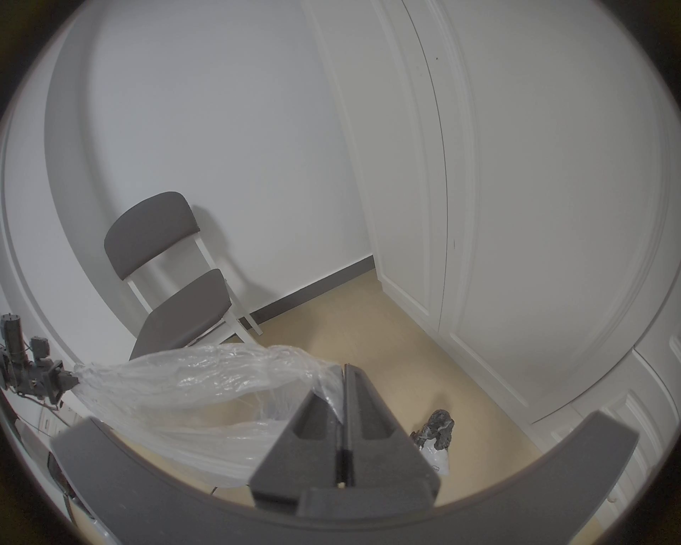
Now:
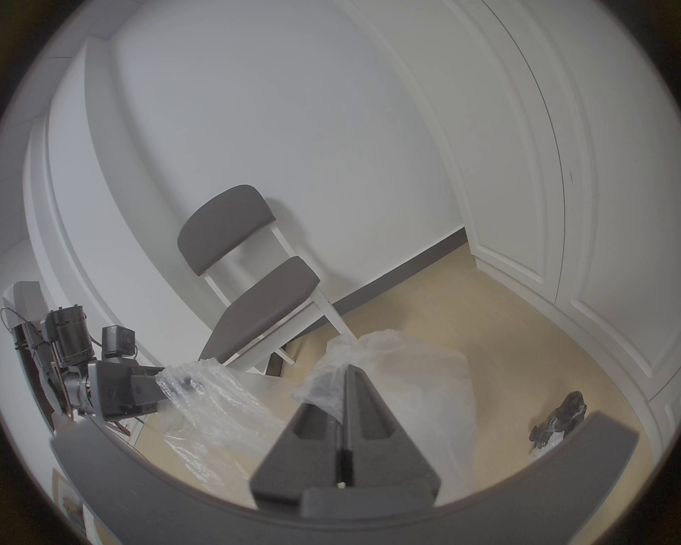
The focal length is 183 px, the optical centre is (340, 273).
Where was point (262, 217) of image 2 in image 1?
[186, 227]
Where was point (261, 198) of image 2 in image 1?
[188, 207]
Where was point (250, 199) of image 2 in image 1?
[178, 208]
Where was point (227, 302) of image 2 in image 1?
[149, 309]
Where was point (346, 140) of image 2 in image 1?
[280, 162]
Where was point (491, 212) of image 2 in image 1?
[393, 252]
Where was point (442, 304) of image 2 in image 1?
[348, 320]
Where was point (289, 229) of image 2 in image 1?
[213, 239]
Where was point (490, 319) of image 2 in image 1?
[386, 337]
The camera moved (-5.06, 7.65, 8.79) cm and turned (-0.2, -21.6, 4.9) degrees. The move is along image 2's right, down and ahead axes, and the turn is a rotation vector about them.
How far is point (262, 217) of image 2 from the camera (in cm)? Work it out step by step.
In image 1: (186, 227)
Lens distortion: too large to triangulate
Depth by eye ≈ 63.4 cm
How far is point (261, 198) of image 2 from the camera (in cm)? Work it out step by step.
In image 1: (188, 207)
Lens distortion: too large to triangulate
Depth by eye ≈ 62.5 cm
